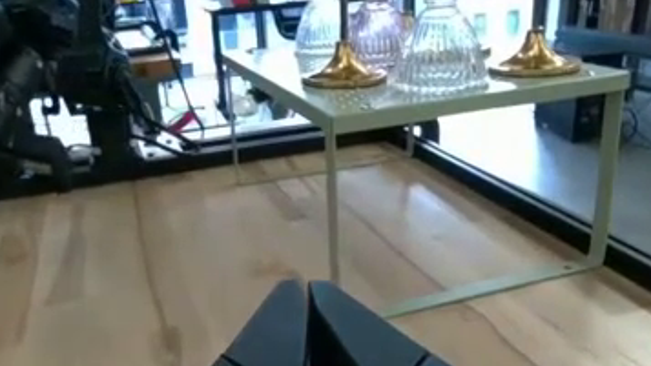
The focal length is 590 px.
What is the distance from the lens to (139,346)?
0.40m

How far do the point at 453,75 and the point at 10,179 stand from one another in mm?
370

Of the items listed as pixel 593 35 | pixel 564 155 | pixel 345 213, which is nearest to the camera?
pixel 345 213

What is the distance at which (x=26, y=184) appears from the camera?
0.68 meters

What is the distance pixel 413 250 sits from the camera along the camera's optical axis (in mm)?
529

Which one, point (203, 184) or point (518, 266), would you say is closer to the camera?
point (518, 266)

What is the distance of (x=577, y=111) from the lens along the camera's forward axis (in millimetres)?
3503

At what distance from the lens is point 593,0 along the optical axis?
143.99 inches

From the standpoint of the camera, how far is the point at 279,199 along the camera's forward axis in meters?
0.65

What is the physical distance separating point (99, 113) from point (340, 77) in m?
0.37

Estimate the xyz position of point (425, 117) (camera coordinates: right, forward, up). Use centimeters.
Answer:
(6.4, 39.7, 4.2)

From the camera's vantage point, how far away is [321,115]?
0.39 meters

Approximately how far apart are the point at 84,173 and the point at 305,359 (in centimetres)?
70.2

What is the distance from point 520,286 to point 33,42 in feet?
1.60

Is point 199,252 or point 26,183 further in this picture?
point 26,183

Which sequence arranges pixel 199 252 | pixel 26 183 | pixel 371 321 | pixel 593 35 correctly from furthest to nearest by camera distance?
pixel 593 35, pixel 26 183, pixel 199 252, pixel 371 321

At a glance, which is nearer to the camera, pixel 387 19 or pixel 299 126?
pixel 387 19

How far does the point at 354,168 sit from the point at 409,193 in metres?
0.11

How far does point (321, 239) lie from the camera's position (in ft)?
1.82

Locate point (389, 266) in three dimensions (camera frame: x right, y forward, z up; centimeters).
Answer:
(5.2, 50.1, -7.0)

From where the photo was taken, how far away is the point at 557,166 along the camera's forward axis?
3126 mm

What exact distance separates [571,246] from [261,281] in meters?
0.27

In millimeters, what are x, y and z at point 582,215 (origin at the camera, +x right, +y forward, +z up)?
(223, 544, -29)
